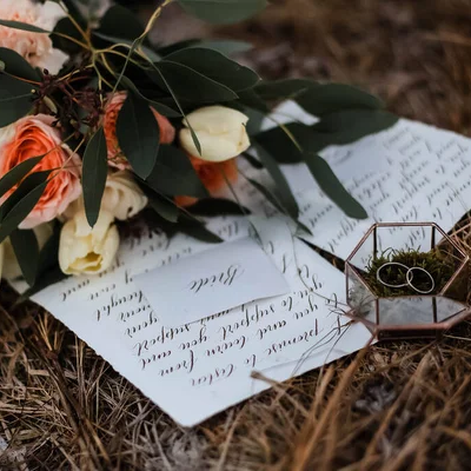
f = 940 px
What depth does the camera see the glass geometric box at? 23.7 inches.
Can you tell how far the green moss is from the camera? 24.0 inches.
